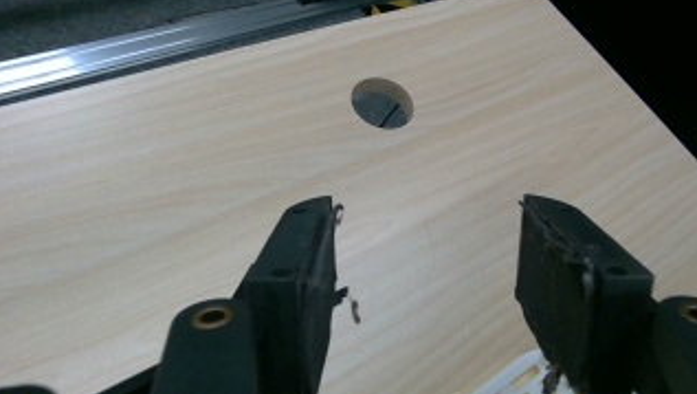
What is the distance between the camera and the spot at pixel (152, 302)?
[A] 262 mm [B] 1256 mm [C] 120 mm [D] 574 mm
[A] 262 mm
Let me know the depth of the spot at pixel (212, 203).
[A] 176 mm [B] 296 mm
[B] 296 mm
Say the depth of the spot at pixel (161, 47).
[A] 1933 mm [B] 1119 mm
[B] 1119 mm
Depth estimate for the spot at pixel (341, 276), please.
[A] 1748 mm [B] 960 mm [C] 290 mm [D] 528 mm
[C] 290 mm
